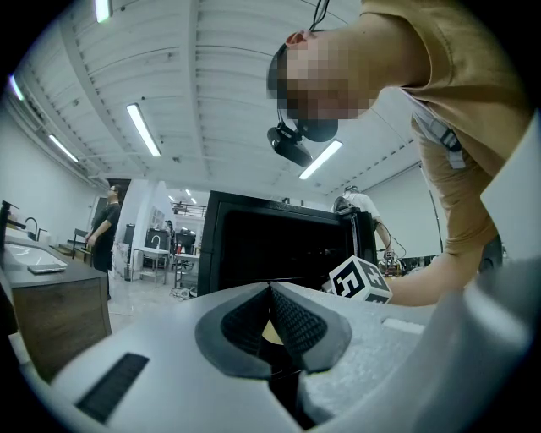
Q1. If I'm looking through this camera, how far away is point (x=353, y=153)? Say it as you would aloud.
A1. seven feet

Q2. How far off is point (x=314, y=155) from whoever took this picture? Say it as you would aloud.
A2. eight feet

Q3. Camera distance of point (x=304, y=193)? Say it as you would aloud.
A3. thirteen feet

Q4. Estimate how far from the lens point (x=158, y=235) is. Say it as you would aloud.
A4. eight feet

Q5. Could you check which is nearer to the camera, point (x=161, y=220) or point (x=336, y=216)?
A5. point (x=336, y=216)

